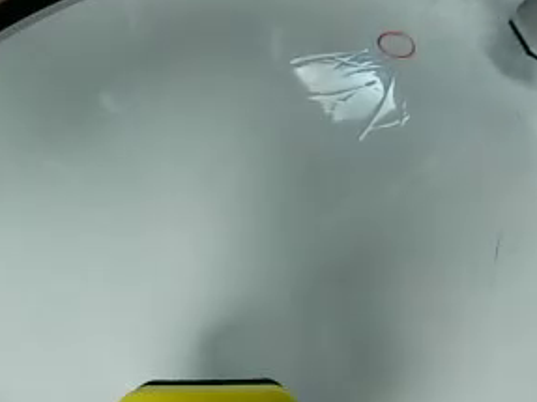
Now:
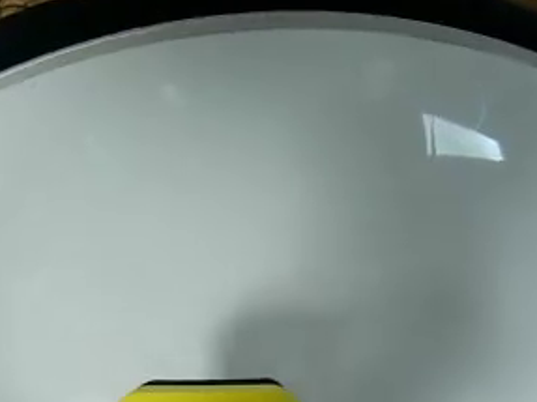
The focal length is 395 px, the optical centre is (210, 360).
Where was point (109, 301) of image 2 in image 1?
[190, 88]
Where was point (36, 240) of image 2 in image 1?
[112, 75]
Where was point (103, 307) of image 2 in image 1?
[186, 92]
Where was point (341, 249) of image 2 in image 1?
[328, 38]
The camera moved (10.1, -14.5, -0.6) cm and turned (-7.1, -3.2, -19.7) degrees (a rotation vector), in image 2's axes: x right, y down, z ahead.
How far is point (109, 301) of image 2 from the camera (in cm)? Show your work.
Match in image 1: (190, 88)
Lens distortion: too large to triangulate
Depth by eye ≈ 17.2 cm
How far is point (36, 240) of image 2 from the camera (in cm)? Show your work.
Match in image 1: (112, 75)
Lens distortion: too large to triangulate
Depth by eye ≈ 17.3 cm
